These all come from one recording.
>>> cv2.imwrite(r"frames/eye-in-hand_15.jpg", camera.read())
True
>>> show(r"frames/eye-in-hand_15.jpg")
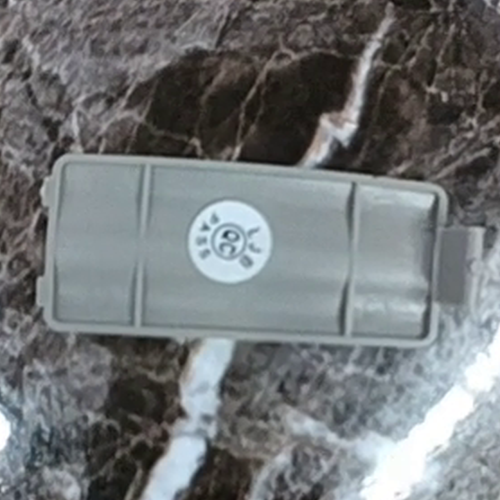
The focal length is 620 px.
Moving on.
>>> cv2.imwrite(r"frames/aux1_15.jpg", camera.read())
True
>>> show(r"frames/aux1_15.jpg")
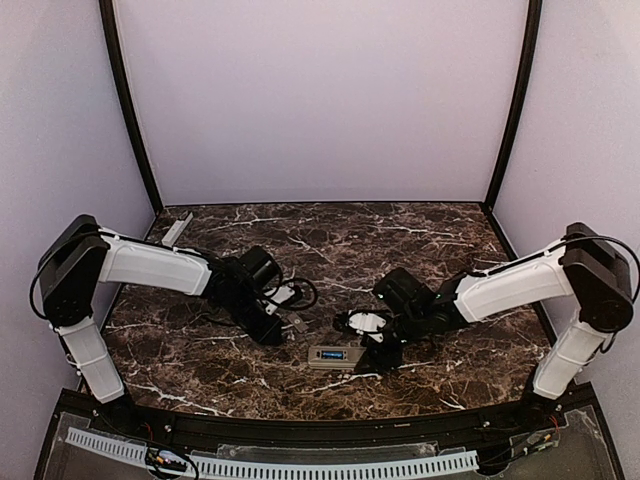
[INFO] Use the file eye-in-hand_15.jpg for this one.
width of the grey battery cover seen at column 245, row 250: 2.4 centimetres.
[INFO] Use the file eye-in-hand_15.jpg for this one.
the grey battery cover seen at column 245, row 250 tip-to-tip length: 5.8 centimetres.
